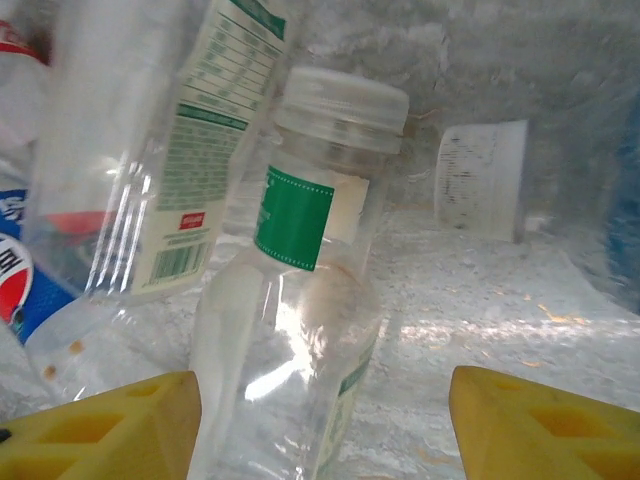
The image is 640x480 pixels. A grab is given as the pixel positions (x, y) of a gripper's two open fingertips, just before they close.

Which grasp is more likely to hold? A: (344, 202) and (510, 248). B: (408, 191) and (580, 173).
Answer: B

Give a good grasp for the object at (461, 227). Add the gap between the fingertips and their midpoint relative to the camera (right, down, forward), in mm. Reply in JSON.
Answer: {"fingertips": [[413, 169], [564, 177]], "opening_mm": 44, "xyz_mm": [50, -21, 120]}

